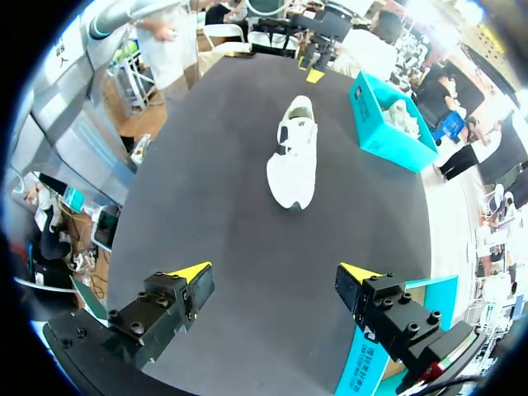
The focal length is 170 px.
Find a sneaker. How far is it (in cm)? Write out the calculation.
Pixel: (294, 152)
Edge pixels: (275, 151), (316, 152)
Size in the image = sqrt((316 - 275)^2 + (152 - 151)^2) = 41 px
True size ≈ 9.3 cm
Distance = focal length * true size / size in the image = 170 * 9.3 / 41 = 38.6 cm
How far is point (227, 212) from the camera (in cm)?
37.4
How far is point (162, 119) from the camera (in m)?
1.352
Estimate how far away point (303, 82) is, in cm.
60.5
